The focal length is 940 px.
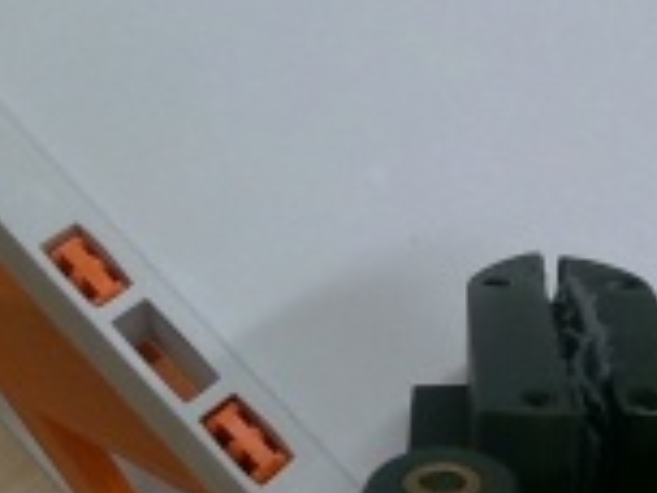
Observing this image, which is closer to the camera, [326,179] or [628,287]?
[628,287]

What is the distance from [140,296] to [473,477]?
48 mm

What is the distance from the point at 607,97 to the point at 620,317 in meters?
0.05

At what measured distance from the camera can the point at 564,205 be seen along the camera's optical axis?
4.79 inches

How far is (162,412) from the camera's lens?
0.337ft

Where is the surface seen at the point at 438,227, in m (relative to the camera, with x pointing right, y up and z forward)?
(0.014, 0.002, 0.116)

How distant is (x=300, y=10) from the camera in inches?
5.08

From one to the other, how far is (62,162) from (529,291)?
0.183 feet

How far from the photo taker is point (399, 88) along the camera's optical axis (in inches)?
4.96

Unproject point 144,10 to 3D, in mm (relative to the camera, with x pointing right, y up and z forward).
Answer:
(-22, 29, 125)

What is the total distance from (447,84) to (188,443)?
0.06 metres

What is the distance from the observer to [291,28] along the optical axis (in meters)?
0.13

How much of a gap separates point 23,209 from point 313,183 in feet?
0.11

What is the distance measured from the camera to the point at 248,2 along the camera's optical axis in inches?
5.05

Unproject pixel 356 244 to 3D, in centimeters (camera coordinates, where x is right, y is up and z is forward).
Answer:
(0.4, 0.0, 11.5)

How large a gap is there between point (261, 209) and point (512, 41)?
4.6 cm

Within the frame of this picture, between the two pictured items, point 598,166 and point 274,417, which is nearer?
point 274,417

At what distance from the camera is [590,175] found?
0.12 meters

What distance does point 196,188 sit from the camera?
11.5 cm

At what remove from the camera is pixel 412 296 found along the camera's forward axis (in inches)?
4.36
